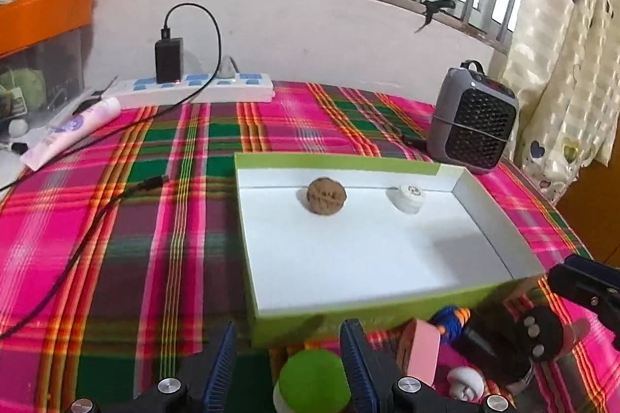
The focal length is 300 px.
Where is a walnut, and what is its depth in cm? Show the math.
Position in the image: (327, 196)
Edges: (308, 188), (342, 205)
Apparent size = sqrt((342 - 308)^2 + (205 - 188)^2) = 38 px
True size: about 3.0 cm
Distance = focal length * true size / apparent size = 300 * 3.0 / 38 = 23.7 cm
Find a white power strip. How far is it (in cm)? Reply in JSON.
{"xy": [248, 86], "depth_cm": 38.0}
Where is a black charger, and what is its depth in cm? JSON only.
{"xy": [168, 51], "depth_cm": 33.2}
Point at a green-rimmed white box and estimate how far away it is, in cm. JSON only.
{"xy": [374, 262], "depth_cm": 21.5}
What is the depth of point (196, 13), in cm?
40.8
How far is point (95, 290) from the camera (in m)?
0.17
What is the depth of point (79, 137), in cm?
28.0
